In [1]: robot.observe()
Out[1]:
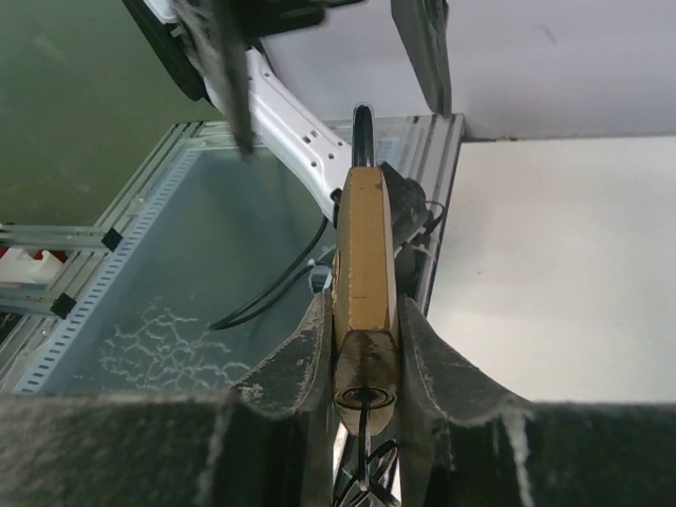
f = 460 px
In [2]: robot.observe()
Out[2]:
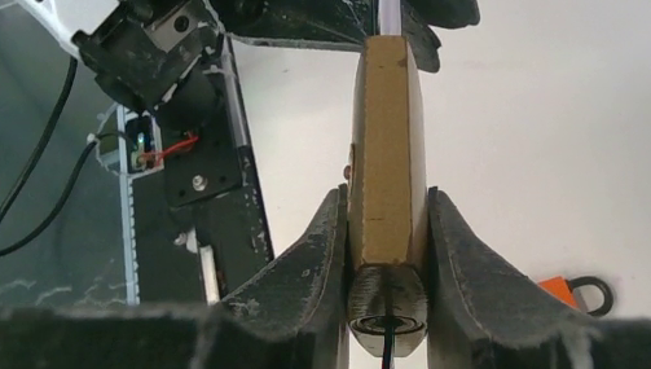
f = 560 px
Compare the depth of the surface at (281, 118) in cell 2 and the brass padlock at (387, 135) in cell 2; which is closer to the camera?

the brass padlock at (387, 135) in cell 2

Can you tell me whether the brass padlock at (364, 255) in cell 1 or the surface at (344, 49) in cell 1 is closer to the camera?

the brass padlock at (364, 255) in cell 1

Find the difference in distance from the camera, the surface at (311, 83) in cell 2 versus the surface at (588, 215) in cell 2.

12.5 cm

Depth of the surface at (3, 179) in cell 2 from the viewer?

61.2 cm

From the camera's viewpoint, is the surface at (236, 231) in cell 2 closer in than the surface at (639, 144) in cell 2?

no

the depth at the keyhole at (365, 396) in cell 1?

11.0 cm

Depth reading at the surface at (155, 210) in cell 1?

77.2 cm

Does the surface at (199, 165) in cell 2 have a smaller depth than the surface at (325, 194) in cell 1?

no

